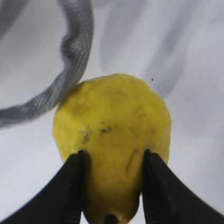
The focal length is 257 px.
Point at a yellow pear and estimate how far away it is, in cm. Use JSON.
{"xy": [113, 127], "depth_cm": 11.1}
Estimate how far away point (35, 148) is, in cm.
24.6
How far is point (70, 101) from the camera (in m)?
0.13
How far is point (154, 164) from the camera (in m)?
0.10
